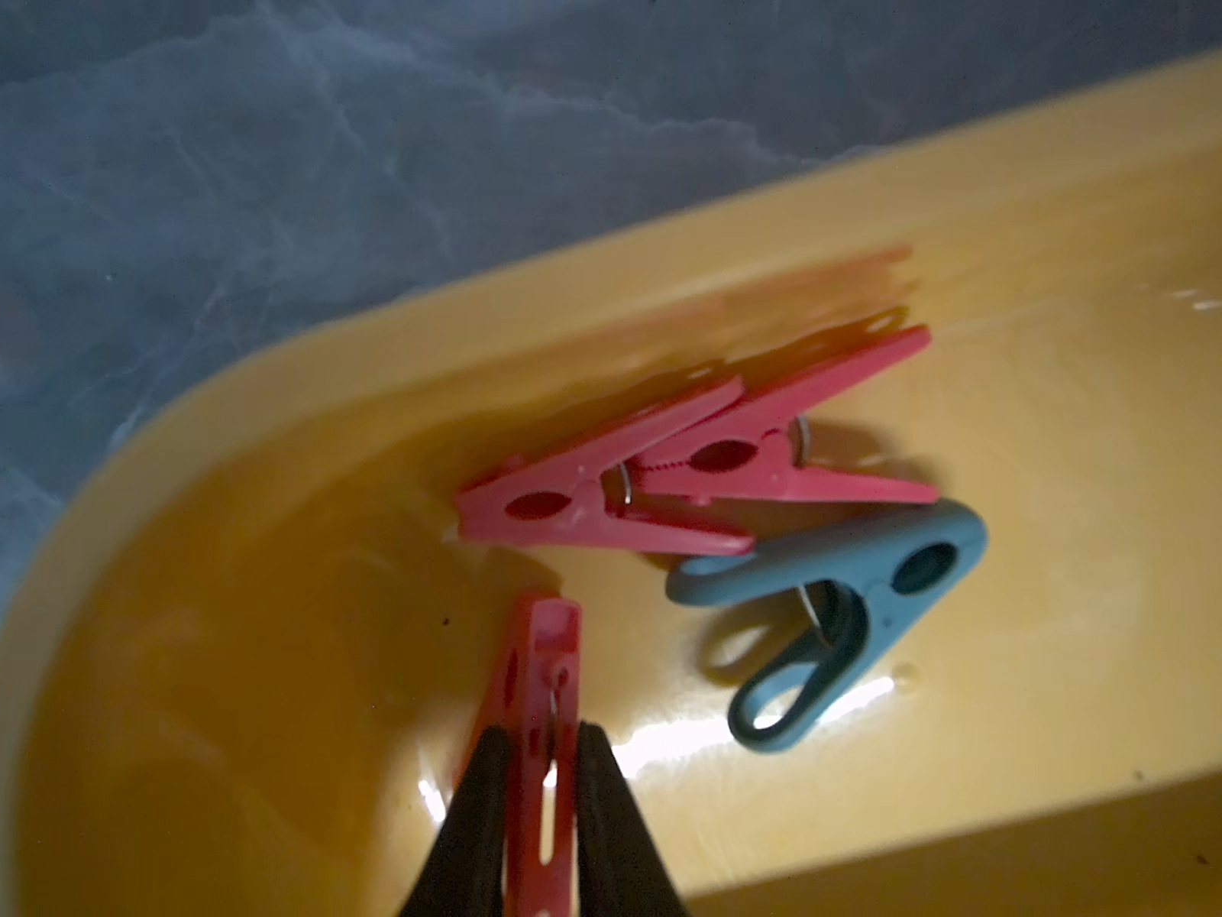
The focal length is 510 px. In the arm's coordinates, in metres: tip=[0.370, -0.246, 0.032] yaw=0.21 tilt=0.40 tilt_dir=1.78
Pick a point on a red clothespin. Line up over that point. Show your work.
Red clothespin: pixel (729, 456)
Going straight down, the gripper lands at: (551, 751)
Gap right in the image ≈ 0.035 m
Gap up in the image ≈ 0.051 m
Image right, in the arm's axes = (cos(yaw), sin(yaw)) = (cos(0.21), sin(0.21)) = (0.978, 0.208)
Image up, in the arm's axes = (-sin(yaw), cos(yaw)) = (-0.208, 0.978)
Move = gap right × image right + gap up × image up = 0.035 × (0.978, 0.208) + 0.051 × (-0.208, 0.978) = (0.024, 0.057) m
Target = tip + move = (0.370, -0.246) + (0.024, 0.057) = (0.394, -0.189) m
Length of the move = √(0.024² + 0.057²) = 0.062 m
Already lined up (within 0.02 m)? 0.062 ≥ 0.02, so no
